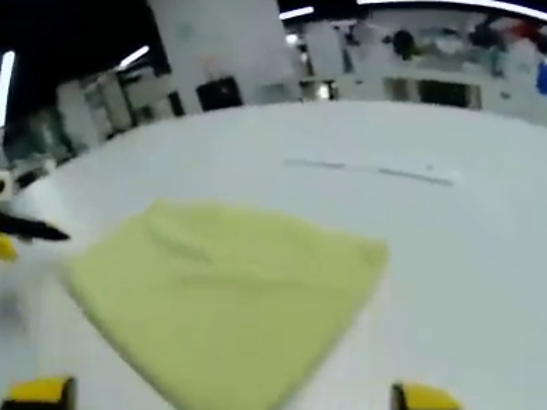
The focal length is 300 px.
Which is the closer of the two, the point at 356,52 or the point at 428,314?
The point at 428,314
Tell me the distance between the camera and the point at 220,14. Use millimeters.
2430 millimeters
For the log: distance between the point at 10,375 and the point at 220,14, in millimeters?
3072 millimeters
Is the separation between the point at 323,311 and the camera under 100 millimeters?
No
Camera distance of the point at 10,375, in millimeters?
170 millimeters
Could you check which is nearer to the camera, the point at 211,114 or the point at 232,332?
The point at 232,332
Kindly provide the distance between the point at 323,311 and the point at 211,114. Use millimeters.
1352 millimeters
